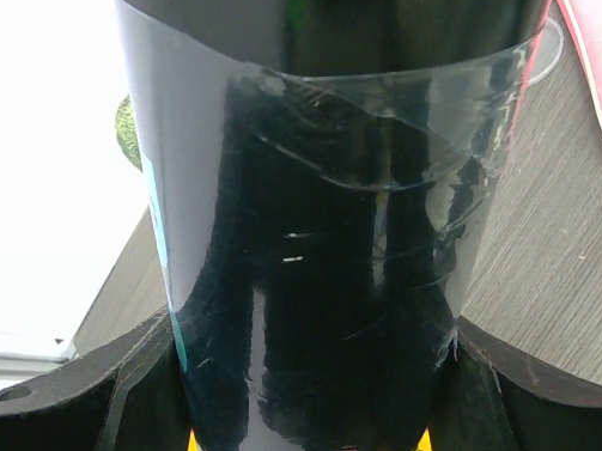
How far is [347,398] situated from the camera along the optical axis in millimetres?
88

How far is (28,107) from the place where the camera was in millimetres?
572

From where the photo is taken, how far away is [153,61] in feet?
0.21

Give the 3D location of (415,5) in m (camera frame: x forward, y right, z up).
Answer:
(0.053, 0.013, 0.025)

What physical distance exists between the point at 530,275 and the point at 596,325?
0.06m

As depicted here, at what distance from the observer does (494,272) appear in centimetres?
35.6

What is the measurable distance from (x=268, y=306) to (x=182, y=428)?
6.0 centimetres

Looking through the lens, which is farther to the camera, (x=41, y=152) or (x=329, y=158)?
(x=41, y=152)

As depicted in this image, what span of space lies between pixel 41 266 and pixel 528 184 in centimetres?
63.2

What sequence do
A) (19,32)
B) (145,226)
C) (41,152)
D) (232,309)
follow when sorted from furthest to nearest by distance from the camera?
1. (145,226)
2. (41,152)
3. (19,32)
4. (232,309)

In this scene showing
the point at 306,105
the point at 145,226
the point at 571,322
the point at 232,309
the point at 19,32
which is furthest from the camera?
the point at 145,226

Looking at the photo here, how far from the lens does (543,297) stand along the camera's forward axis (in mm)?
329

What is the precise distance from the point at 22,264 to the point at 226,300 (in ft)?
2.25

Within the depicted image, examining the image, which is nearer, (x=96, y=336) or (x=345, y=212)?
(x=345, y=212)

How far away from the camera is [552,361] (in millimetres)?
313

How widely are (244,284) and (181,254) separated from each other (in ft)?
0.04

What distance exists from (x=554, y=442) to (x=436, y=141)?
4.2cm

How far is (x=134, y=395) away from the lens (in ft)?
0.28

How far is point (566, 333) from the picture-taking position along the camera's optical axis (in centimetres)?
31.3

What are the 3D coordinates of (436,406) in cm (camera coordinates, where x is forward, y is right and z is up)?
(11.2, 3.3, -4.5)

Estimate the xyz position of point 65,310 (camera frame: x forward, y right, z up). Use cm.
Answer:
(72.6, -36.1, -13.1)

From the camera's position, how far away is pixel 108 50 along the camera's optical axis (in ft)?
1.95

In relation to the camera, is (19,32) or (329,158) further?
(19,32)
